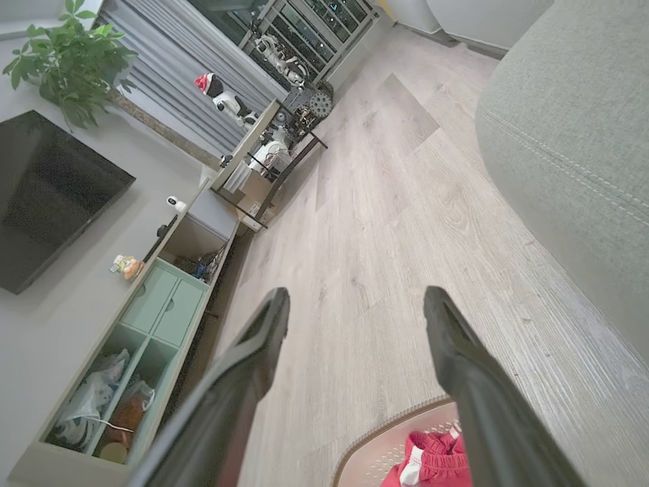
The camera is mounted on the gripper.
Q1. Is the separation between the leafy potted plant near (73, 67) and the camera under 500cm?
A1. yes

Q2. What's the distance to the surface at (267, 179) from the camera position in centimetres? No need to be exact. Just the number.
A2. 268

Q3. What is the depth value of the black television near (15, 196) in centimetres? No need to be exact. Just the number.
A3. 198

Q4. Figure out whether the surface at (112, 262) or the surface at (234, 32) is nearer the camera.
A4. surface at (112, 262)

